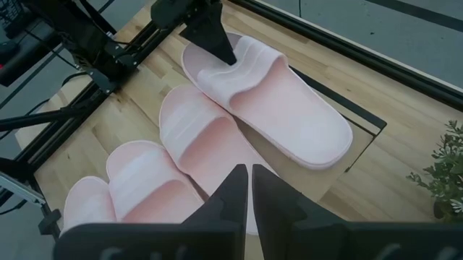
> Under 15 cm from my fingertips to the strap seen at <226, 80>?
nope
